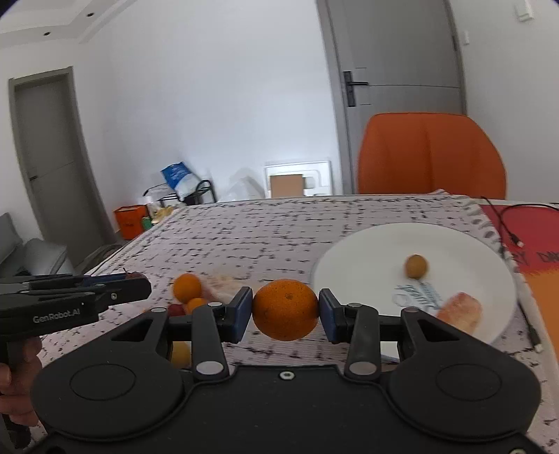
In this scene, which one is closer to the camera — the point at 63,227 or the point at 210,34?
the point at 210,34

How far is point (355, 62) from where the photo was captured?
132.7 centimetres

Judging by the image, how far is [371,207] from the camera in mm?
449

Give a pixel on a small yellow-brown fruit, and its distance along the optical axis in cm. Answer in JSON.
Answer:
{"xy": [416, 265], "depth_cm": 25.4}

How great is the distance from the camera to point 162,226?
21.28 inches

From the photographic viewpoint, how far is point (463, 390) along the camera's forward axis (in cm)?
4.0

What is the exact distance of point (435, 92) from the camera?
4.133ft

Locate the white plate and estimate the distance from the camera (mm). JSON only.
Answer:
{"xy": [367, 251], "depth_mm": 294}

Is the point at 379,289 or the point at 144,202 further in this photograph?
the point at 144,202

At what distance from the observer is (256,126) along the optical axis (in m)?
1.710

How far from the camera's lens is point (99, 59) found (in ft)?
5.403

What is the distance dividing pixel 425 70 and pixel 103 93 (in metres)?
2.758

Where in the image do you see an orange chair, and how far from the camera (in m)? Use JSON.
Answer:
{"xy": [432, 155], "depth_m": 0.672}

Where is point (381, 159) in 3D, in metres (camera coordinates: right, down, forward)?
(0.256, -0.193, 0.658)

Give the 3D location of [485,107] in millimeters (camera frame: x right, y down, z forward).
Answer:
(1071, -671, 984)

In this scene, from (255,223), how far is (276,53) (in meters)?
1.500

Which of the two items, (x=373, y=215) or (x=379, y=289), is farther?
(x=373, y=215)

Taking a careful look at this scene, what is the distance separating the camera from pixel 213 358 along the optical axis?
0.198 feet

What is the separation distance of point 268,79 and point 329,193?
35.10 inches

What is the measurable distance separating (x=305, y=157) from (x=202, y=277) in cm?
152.0
